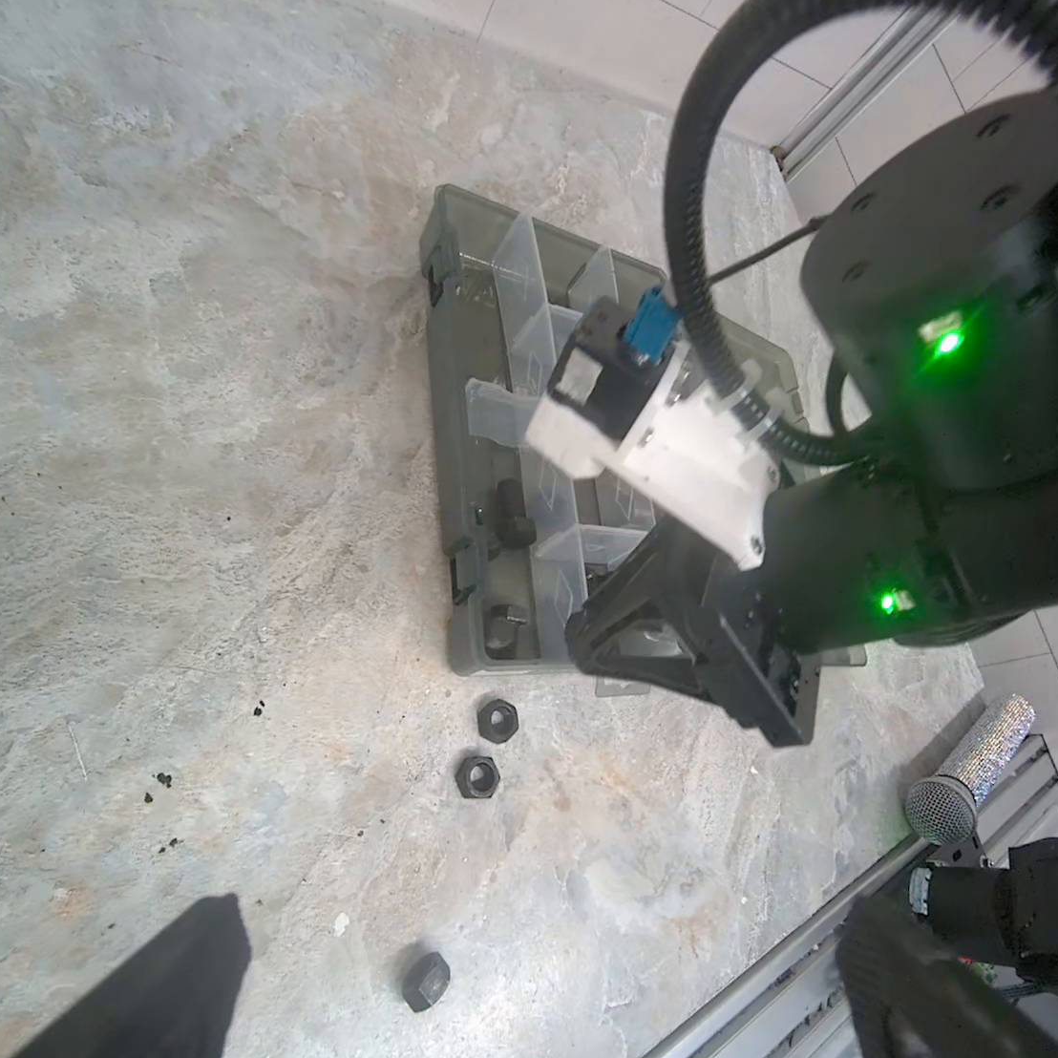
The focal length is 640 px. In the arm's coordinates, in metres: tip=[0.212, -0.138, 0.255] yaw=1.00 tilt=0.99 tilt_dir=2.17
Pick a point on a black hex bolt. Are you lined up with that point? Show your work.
Black hex bolt: pixel (495, 712)
Spot straight below the gripper: (250, 886)
Gap right in the image ≈ 0.118 m
Gap up in the image ≈ 0.083 m
Image right, in the arm's axes = (cos(yaw), sin(yaw)) = (cos(1.00), sin(1.00)) = (0.540, 0.841)
Image up, in the arm's axes = (-sin(yaw), cos(yaw)) = (-0.841, 0.540)
Move = gap right × image right + gap up × image up = 0.118 × (0.540, 0.841) + 0.083 × (-0.841, 0.540) = (-0.006, 0.144) m
Goal = tip + move = (0.212, -0.138) + (-0.006, 0.144) = (0.206, 0.006) m
Length of the move = √((-0.006)² + 0.144²) = 0.144 m
Lined up (within 0.02 m)? 0.144 ≥ 0.02, so no
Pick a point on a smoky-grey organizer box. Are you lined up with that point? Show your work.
Smoky-grey organizer box: pixel (514, 275)
Spot straight below the gripper: (250, 886)
Gap right in the image ≈ 0.105 m
Gap up in the image ≈ 0.362 m
Image right, in the arm's axes = (cos(yaw), sin(yaw)) = (cos(1.00), sin(1.00)) = (0.540, 0.841)
Image up, in the arm's axes = (-sin(yaw), cos(yaw)) = (-0.841, 0.540)
Move = gap right × image right + gap up × image up = 0.105 × (0.540, 0.841) + 0.362 × (-0.841, 0.540) = (-0.248, 0.284) m
Goal = tip + move = (0.212, -0.138) + (-0.248, 0.284) = (-0.036, 0.146) m
Length of the move = √((-0.248)² + 0.284²) = 0.377 m
Lined up (within 0.02 m)? 0.377 ≥ 0.02, so no
